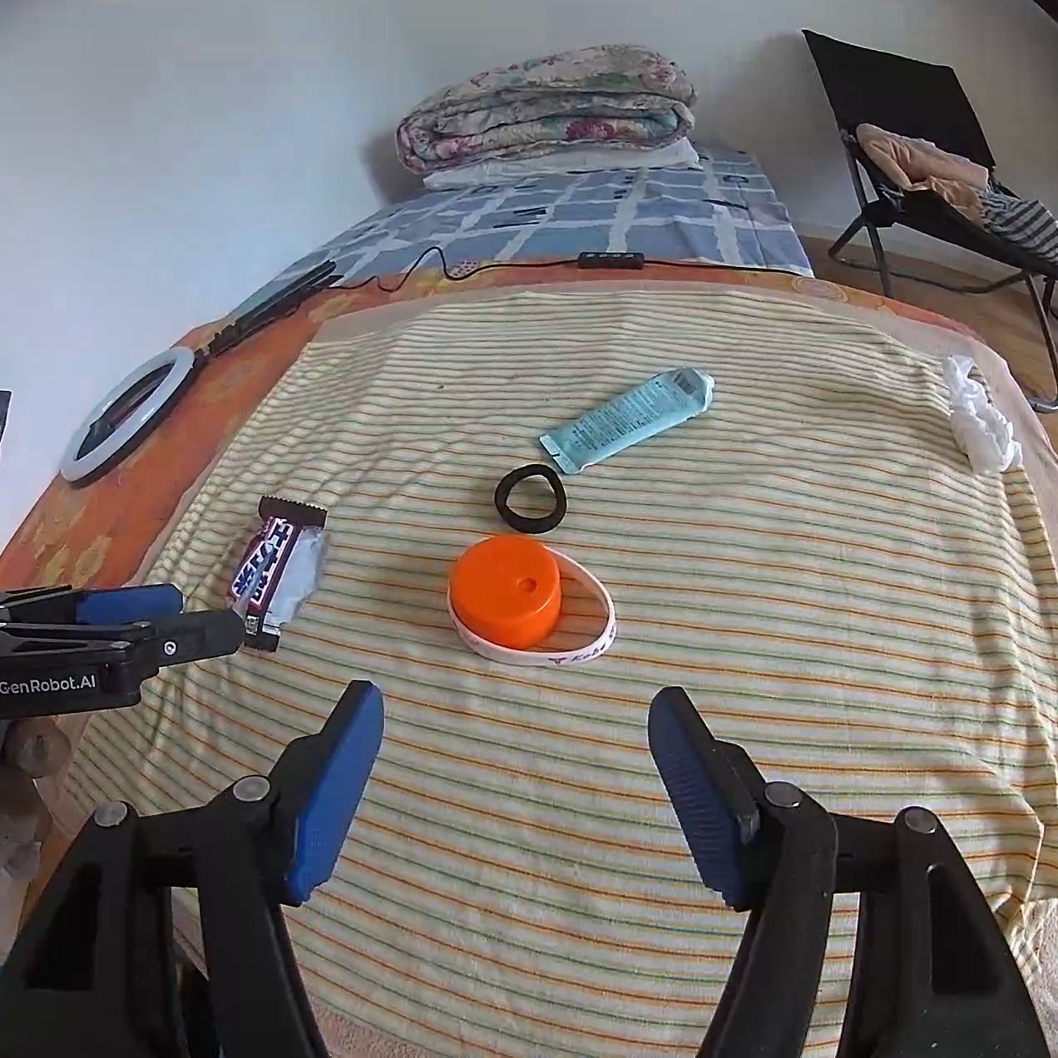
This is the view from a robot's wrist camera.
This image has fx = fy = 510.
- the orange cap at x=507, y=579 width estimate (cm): 4
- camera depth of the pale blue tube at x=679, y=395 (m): 0.27
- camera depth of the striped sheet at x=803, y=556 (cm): 20
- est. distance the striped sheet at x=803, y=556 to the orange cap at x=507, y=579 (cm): 13
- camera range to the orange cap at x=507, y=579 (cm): 20
